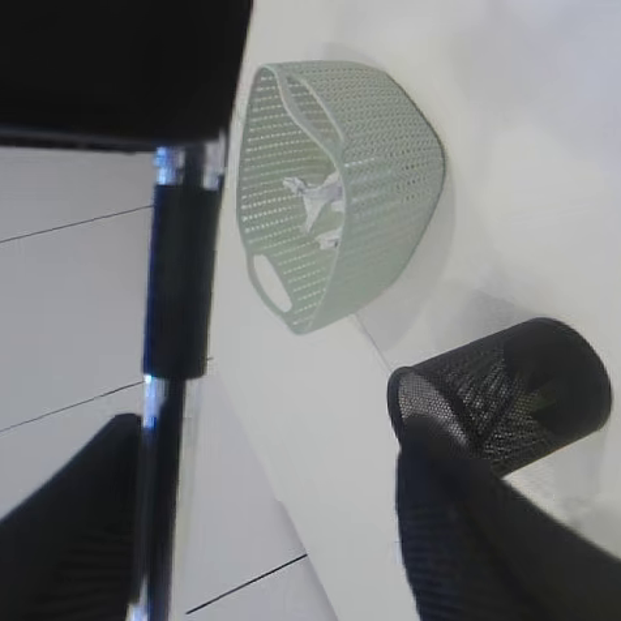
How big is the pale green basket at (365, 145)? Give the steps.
Actual span ≈ 19.8 cm
Edges: (334, 321), (346, 62)
Span in the image = √((346 - 334)² + (321 - 62)²) = 259 px
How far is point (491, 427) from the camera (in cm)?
35.0
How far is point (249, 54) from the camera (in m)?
0.69
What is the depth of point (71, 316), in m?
1.23
